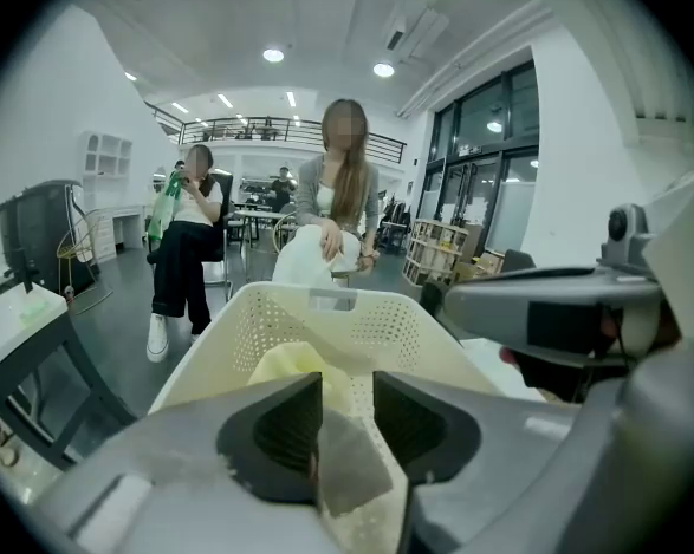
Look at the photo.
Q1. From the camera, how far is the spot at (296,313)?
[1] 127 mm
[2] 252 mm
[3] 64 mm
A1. [2] 252 mm

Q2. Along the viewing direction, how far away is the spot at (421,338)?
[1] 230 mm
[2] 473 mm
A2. [1] 230 mm

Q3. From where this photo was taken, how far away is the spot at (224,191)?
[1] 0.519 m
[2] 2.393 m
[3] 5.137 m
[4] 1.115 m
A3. [4] 1.115 m

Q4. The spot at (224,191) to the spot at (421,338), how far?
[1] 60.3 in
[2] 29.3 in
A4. [1] 60.3 in

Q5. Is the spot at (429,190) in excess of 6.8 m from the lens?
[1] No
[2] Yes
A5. [1] No

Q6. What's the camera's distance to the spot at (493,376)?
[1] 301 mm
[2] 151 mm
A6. [1] 301 mm

